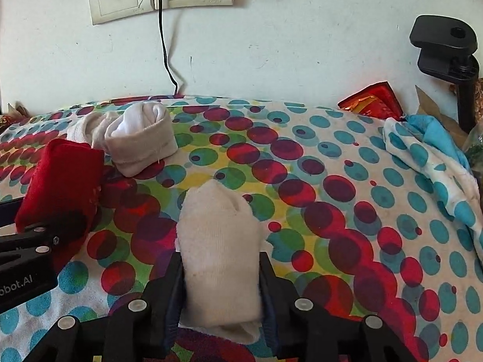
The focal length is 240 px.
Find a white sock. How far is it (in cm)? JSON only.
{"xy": [219, 232], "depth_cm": 9.5}
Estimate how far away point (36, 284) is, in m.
0.081
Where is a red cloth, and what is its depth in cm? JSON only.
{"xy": [65, 183], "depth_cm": 13.6}
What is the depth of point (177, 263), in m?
0.097
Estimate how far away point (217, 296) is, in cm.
8.2
